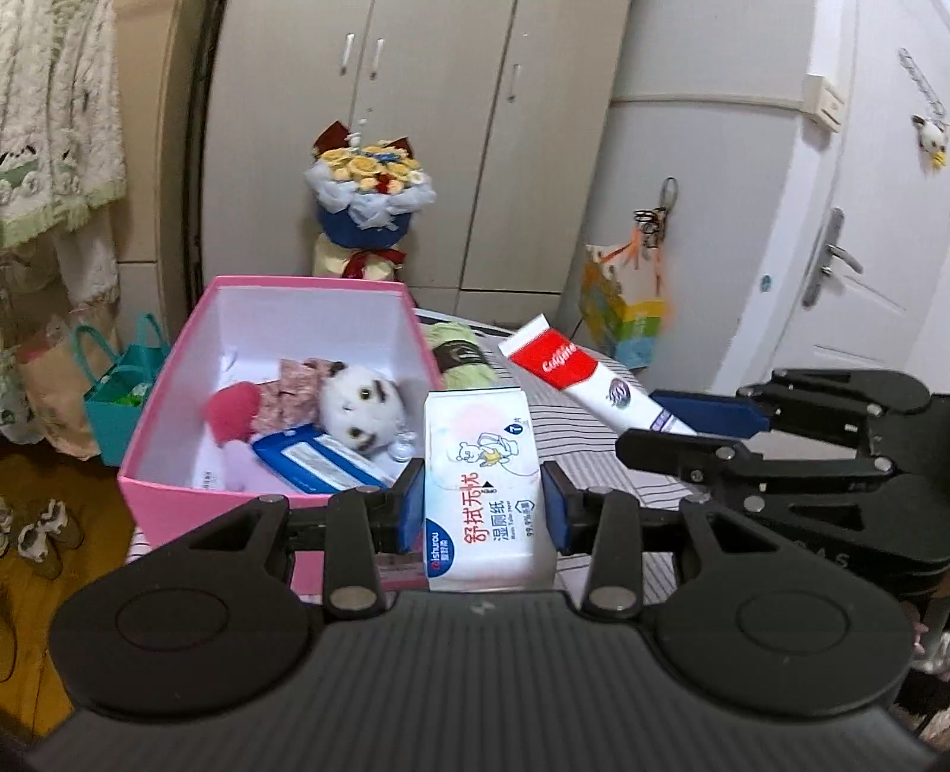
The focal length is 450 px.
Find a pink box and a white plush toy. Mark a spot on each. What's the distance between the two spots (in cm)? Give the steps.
Pink box: pixel (249, 322), depth: about 42.8 cm
White plush toy: pixel (361, 405), depth: about 34.6 cm
Offset in the image plane: about 17.0 cm
Depth offset = 42.8 - 34.6 = 8.2 cm
Distance = sqrt(offset in the image plane^2 + depth offset^2) = sqrt(17.0^2 + 8.2^2) = 18.9 cm
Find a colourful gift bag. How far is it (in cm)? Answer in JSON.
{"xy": [624, 309], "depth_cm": 89.0}
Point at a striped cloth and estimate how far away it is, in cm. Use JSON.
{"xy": [572, 438], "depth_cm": 47.7}
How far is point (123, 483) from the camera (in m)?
0.171
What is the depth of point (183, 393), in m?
0.294
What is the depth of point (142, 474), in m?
0.198
